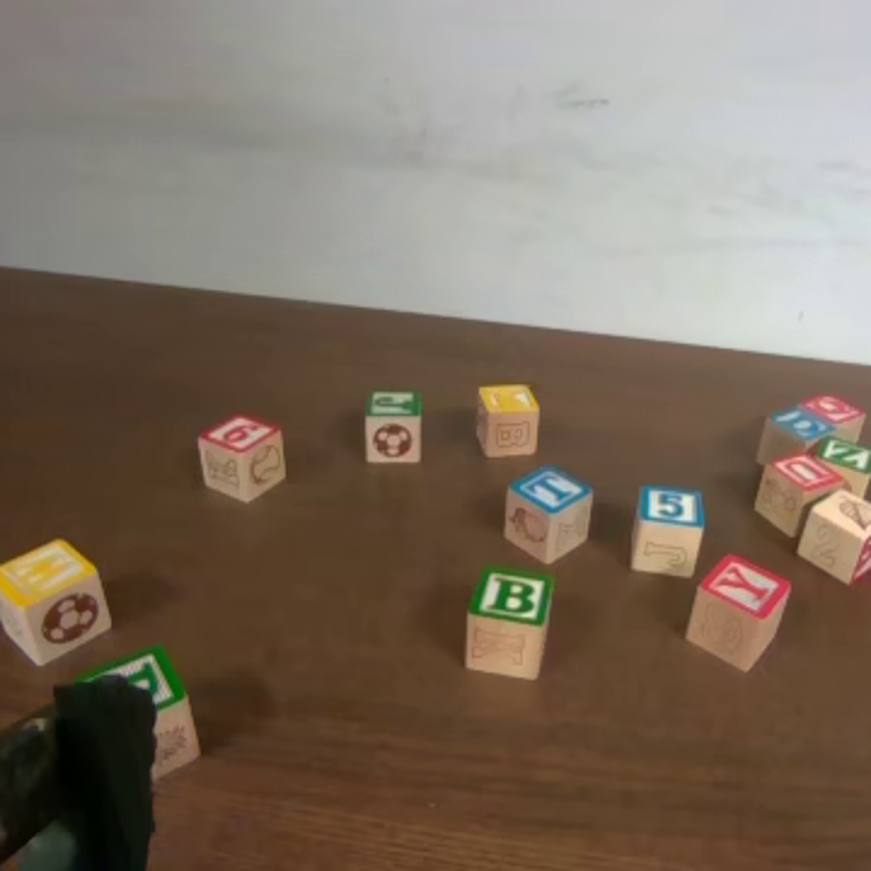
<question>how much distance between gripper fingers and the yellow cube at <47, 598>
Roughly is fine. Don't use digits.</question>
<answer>Twenty-eight centimetres</answer>
